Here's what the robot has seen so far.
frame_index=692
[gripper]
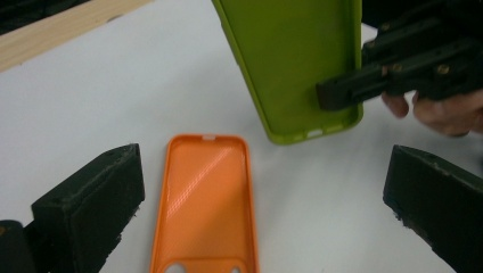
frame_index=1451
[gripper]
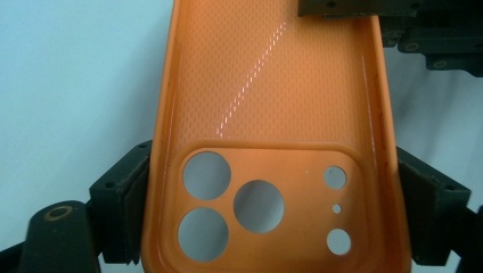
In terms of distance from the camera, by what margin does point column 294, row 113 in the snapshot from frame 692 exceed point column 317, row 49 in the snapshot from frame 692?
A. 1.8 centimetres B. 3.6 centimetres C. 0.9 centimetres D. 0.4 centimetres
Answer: B
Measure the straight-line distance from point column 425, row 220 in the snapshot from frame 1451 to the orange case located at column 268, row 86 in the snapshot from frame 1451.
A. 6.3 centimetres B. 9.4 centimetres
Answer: A
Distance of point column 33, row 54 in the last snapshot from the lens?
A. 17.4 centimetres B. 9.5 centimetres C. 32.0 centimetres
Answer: A
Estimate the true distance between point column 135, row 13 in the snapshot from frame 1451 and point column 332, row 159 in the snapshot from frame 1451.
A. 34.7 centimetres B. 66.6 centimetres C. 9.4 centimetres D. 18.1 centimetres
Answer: D
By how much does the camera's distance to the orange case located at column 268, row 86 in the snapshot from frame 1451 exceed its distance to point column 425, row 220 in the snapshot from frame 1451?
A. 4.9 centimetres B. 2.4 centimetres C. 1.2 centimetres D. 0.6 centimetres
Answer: B
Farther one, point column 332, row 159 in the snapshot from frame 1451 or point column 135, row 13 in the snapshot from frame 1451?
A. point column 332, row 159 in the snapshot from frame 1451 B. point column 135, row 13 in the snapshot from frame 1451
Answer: B
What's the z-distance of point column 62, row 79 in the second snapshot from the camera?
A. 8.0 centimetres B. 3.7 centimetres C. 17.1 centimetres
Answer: C
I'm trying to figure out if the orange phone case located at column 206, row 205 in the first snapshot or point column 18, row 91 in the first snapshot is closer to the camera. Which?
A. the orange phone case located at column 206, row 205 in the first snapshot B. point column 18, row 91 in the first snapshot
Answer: A
